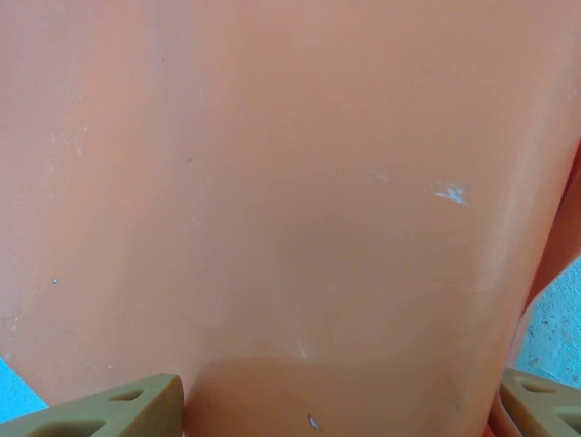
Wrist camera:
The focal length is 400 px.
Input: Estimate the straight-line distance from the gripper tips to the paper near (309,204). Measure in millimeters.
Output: 44 millimeters
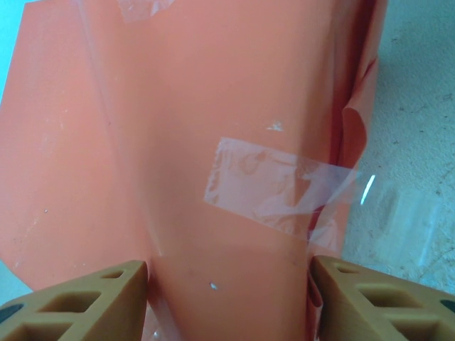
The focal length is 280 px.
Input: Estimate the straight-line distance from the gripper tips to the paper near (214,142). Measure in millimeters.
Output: 44 millimeters
